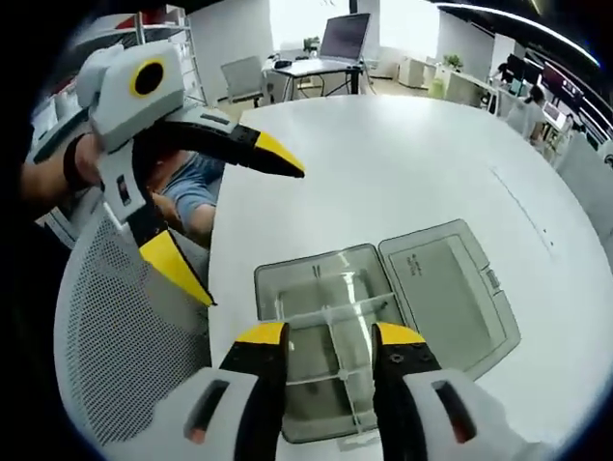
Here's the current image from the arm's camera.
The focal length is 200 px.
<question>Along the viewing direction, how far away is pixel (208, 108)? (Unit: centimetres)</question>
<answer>Roughly 13.9 centimetres.</answer>
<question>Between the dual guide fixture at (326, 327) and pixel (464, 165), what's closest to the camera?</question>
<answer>The dual guide fixture at (326, 327), by the look of it.</answer>
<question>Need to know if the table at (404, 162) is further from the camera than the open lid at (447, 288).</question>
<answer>Yes</answer>
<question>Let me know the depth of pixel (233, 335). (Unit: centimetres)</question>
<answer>That's 19.0 centimetres.</answer>
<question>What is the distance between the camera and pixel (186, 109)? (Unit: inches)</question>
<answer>I'd estimate 5.0 inches.</answer>
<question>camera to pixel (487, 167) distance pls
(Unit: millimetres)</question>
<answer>319 millimetres or so.</answer>
